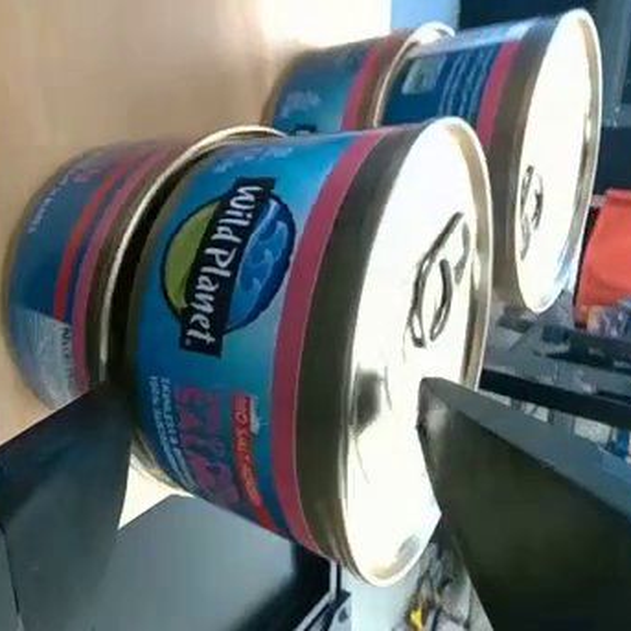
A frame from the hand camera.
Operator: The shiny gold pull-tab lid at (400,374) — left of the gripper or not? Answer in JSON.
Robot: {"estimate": false}
